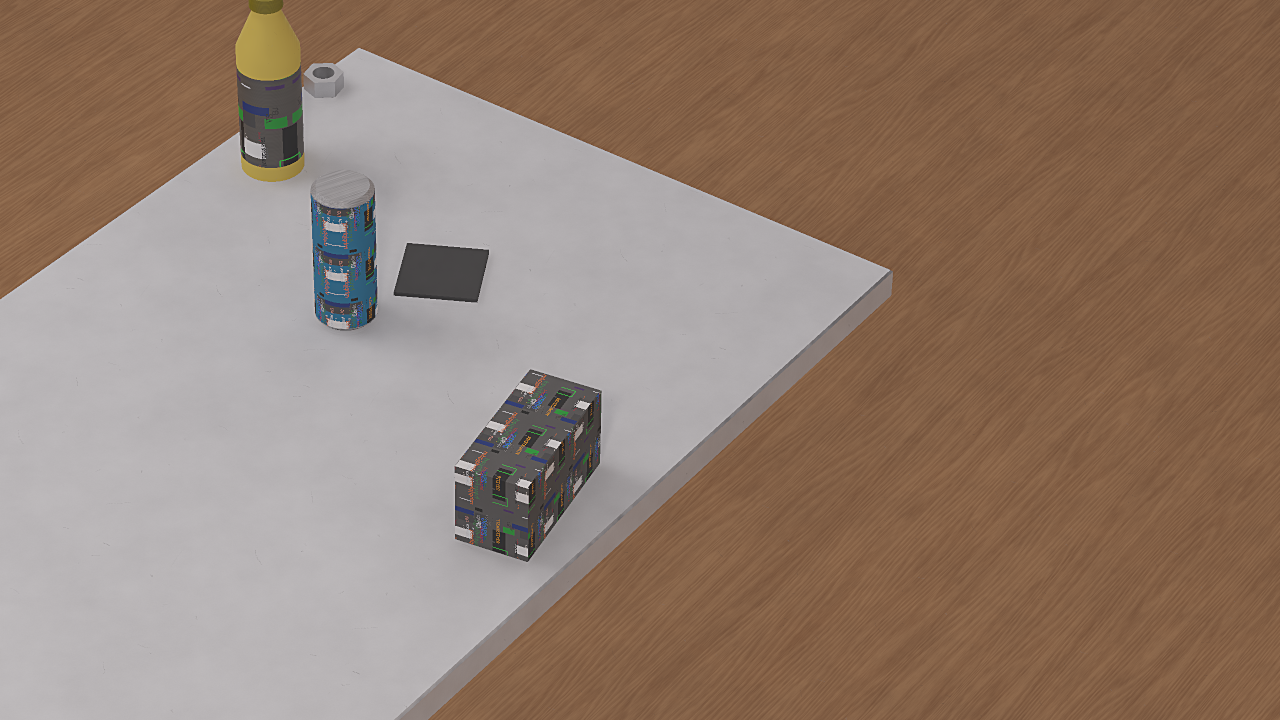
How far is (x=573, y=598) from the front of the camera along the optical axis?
3975mm

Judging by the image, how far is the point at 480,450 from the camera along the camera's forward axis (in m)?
2.826

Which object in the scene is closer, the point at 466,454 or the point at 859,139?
the point at 466,454

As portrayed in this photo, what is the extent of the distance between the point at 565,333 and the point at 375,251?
175 mm

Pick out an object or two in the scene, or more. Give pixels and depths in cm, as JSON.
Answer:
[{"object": "bottle", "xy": [269, 94], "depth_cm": 317.9}, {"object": "nut", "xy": [323, 80], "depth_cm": 333.6}]

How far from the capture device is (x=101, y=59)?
4.794 meters

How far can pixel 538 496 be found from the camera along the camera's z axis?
9.248 feet

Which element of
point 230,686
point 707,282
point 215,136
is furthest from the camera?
point 215,136

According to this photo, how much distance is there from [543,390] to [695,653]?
1072mm

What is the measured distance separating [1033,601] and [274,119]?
119.4cm

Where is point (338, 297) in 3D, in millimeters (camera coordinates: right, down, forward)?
(-252, -52, 3041)

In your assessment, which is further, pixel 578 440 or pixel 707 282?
pixel 707 282

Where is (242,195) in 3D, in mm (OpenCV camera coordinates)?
(-352, -146, 3219)

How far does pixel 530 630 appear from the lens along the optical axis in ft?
12.902

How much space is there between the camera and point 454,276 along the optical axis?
312.5cm

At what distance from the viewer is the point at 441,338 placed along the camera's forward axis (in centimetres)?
306.3

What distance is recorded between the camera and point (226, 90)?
186.76 inches

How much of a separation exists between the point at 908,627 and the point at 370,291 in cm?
109.5
